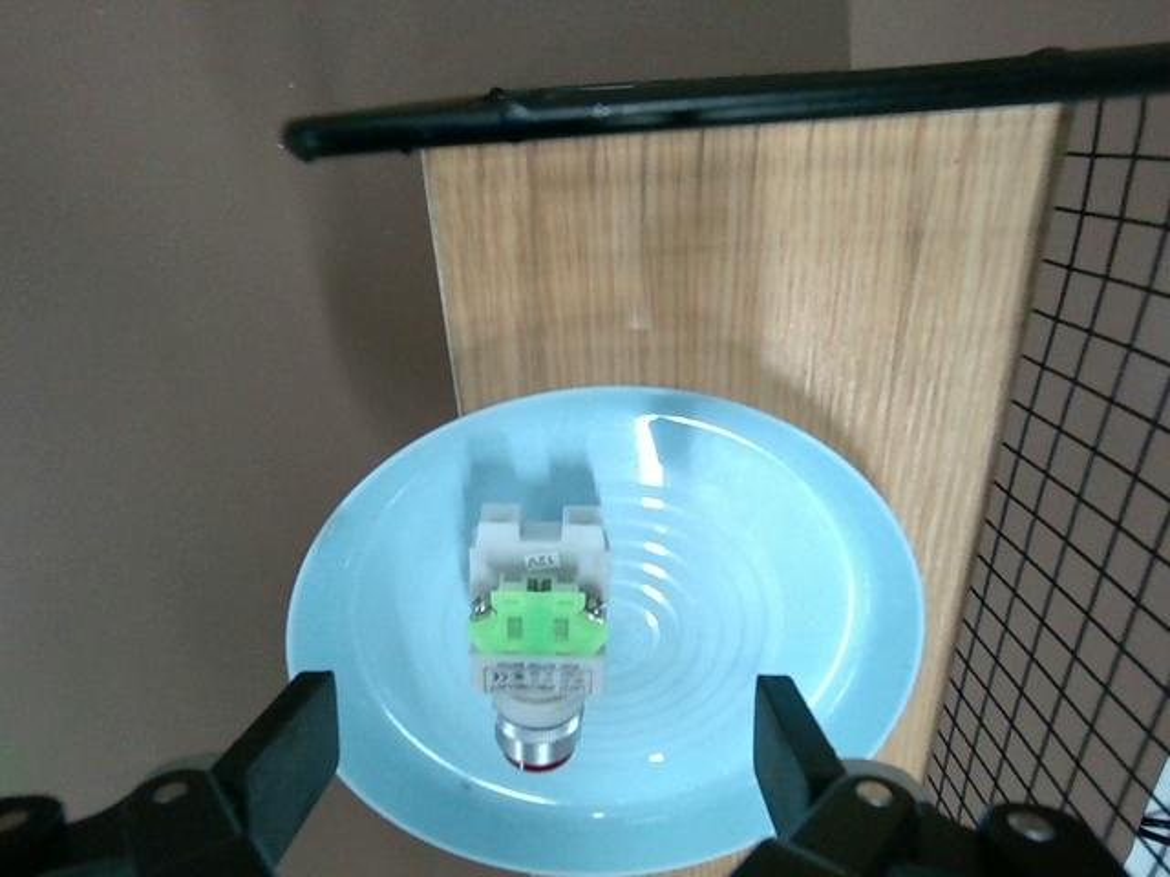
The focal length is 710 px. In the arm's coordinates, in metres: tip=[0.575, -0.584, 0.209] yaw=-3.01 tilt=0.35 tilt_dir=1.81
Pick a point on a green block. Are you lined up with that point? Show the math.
Green block: at (538, 622)
Where the gripper would land: (547, 645)
Gap right in the picture ≈ -0.002 m
Gap up in the picture ≈ 0.007 m
Picture right, in the arm's axes = (cos(yaw), sin(yaw)) = (cos(-3.01), sin(-3.01)) = (-0.991, -0.131)
Picture up, in the arm's axes = (-sin(yaw), cos(yaw)) = (0.131, -0.991)
Move = gap right × picture right + gap up × picture up = -0.002 × (-0.991, -0.131) + 0.007 × (0.131, -0.991) = (0.003, -0.007) m
Target = tip + move = (0.575, -0.584) + (0.003, -0.007) = (0.578, -0.591) m
Distance to move = √(0.003² + (-0.007)²) = 0.008 m
Lined up (within 0.02 m)? 0.008 < 0.02, so yes
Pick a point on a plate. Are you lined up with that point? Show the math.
Plate: at (730, 585)
Where the gripper would land: (547, 645)
Gap right in the picture ≈ 0.055 m
Gap up in the picture ≈ -0.005 m, after correcting for the viewing angle (in raw pixels, the point is above the landing spot)
Picture right, in the arm's axes = (cos(yaw), sin(yaw)) = (cos(-3.01), sin(-3.01)) = (-0.991, -0.131)
Picture up, in the arm's axes = (-sin(yaw), cos(yaw)) = (0.131, -0.991)
Move = gap right × picture right + gap up × picture up = 0.055 × (-0.991, -0.131) + (-0.005) × (0.131, -0.991) = (-0.055, -0.002) m
Target = tip + move = (0.575, -0.584) + (-0.055, -0.002) = (0.520, -0.586) m
Distance to move = √((-0.055)² + (-0.002)²) = 0.055 m
Lined up (within 0.02 m)? 0.055 ≥ 0.02, so no
